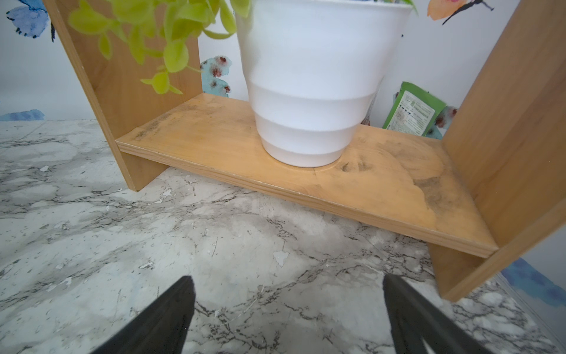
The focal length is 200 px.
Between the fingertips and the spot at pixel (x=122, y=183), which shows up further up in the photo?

The spot at pixel (x=122, y=183)

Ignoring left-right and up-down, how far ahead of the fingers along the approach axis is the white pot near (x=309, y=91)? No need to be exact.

8 cm

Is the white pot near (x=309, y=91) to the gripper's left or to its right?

Right

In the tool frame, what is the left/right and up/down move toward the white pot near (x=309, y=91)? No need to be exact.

Right by 2 cm, then up by 8 cm

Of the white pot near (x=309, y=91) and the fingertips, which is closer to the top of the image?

The white pot near (x=309, y=91)

